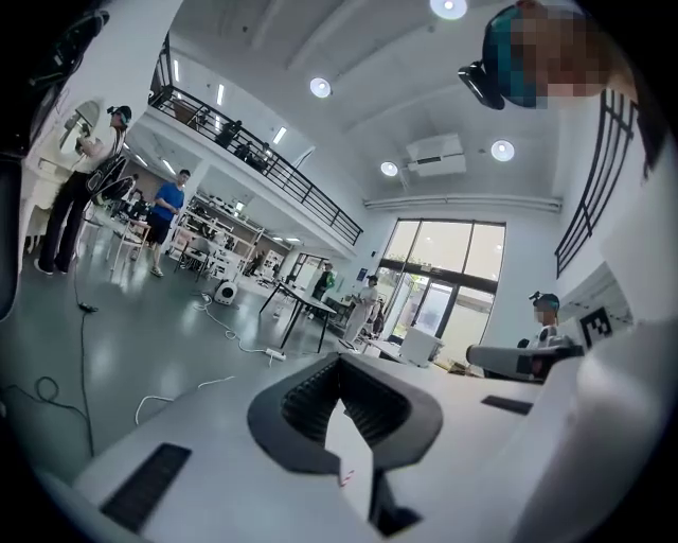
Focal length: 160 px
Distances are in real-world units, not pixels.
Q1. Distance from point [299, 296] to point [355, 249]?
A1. My estimate is 380 centimeters.

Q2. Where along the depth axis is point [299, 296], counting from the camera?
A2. Close to 223 centimeters.

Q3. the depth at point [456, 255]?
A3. Depth: 354 centimeters.

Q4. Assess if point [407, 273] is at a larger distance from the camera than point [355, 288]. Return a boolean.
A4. False

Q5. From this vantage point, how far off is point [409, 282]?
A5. Looks like 422 centimeters.

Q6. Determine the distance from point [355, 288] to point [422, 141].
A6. About 449 centimeters, straight-line.

